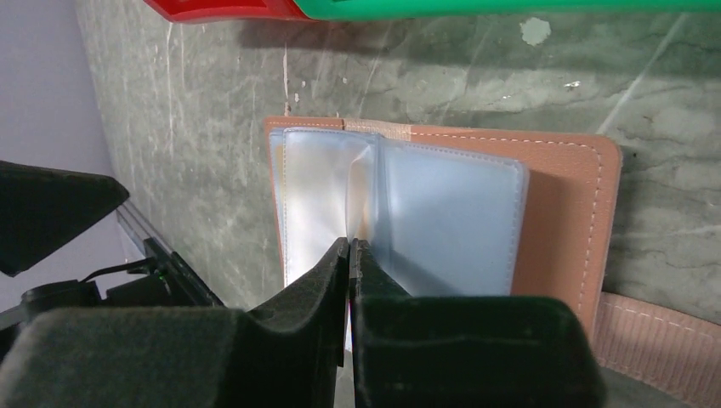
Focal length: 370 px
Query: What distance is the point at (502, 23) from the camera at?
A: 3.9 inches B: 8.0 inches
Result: A
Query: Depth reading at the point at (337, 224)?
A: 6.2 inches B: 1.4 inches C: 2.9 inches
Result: A
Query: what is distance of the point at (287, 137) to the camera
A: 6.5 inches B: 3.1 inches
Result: A
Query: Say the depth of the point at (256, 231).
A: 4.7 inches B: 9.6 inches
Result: B
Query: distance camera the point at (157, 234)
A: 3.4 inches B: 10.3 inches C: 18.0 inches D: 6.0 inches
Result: C
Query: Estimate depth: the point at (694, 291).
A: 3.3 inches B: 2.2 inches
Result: A
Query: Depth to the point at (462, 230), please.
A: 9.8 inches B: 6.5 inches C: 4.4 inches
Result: C
